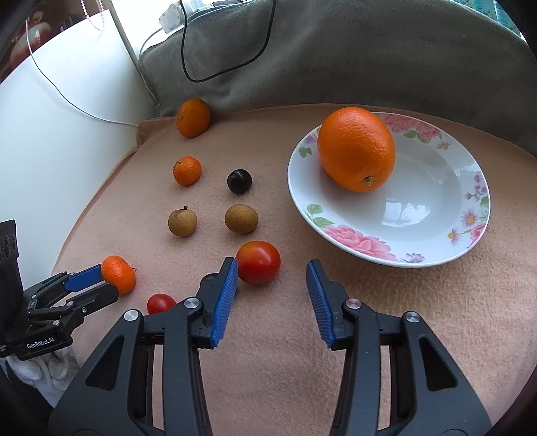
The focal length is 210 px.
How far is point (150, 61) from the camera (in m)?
0.289
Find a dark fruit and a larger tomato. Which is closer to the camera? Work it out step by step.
Dark fruit: at (239, 181), depth ≈ 19.7 cm
Larger tomato: at (257, 263), depth ≈ 12.7 cm
Depths: 12.7 < 19.7
Answer: larger tomato
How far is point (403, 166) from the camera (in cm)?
16.5
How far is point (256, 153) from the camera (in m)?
0.243
